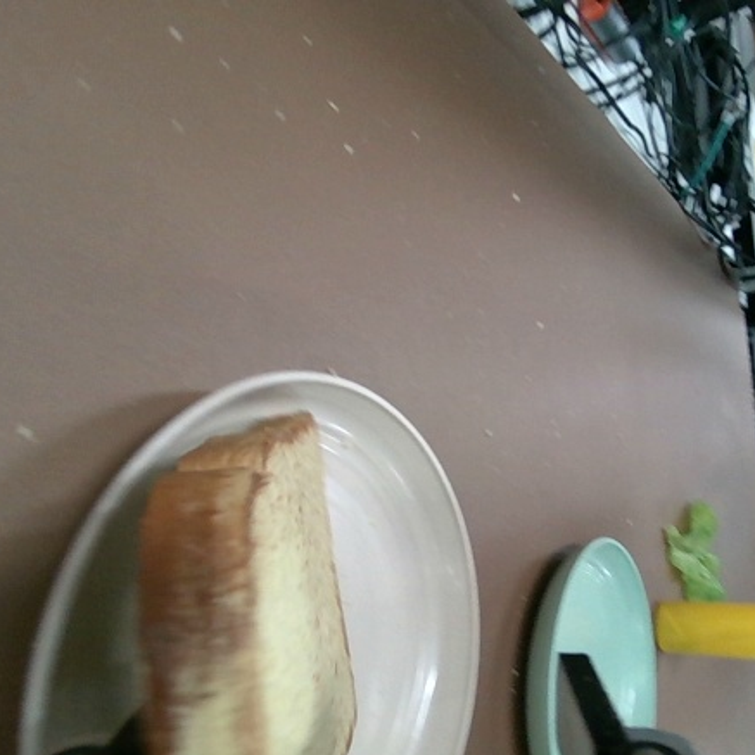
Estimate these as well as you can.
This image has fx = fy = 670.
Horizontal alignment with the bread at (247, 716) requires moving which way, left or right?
left

